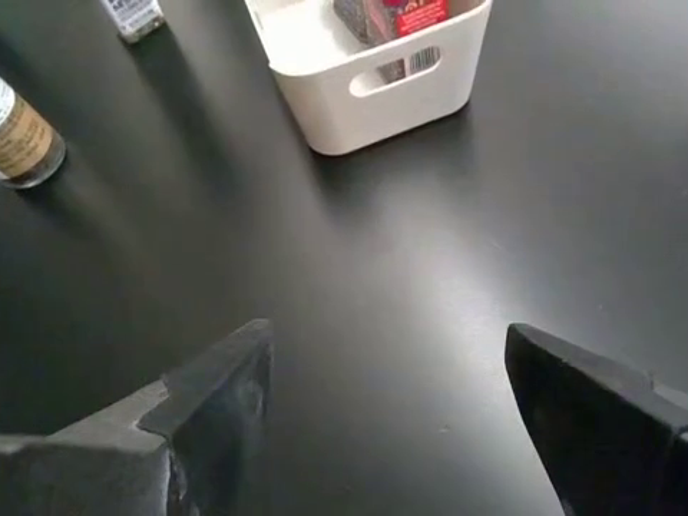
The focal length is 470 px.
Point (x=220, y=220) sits 32 centimetres from the camera.
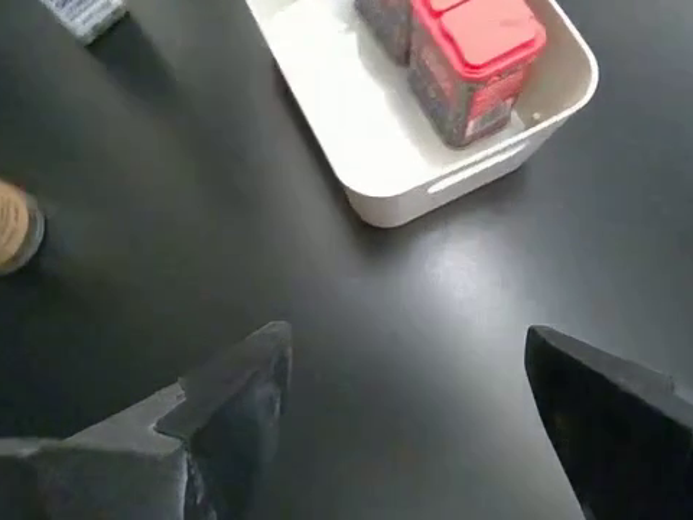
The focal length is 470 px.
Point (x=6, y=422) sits 29 centimetres from the camera.
